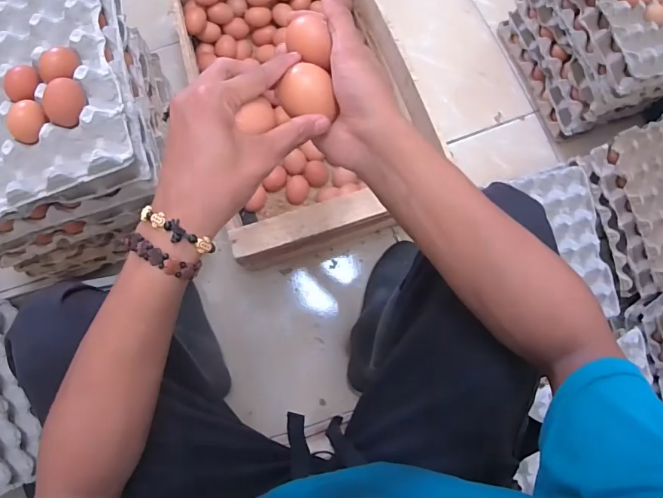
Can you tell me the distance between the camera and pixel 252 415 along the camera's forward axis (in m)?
0.798

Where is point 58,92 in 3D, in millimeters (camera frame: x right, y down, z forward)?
(-259, -139, 364)

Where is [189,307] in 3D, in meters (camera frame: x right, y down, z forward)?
(-0.236, 0.103, 0.755)

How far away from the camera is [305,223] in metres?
0.626

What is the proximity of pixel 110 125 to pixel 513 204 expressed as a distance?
39.7 cm

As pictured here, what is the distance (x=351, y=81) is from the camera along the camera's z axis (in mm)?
306

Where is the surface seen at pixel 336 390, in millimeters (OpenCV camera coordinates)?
(12, 256, 810)

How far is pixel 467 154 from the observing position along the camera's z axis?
86.8cm

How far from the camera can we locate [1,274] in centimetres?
78.7

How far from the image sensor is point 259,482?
43.6 cm

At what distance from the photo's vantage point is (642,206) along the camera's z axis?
0.698 m

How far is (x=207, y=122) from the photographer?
272 millimetres

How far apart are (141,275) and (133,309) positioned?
22 millimetres

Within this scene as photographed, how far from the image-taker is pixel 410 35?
935mm

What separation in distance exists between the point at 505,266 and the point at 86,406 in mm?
304
